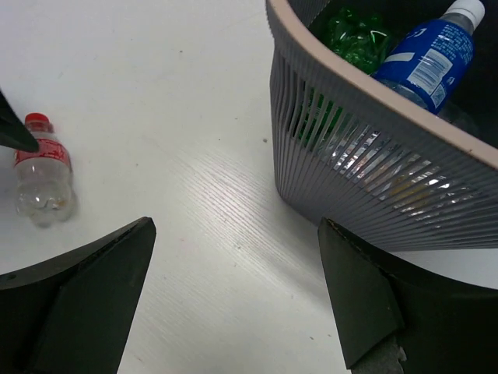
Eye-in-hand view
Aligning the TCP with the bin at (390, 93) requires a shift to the right.
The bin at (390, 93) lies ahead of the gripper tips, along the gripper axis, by 2.6 cm.
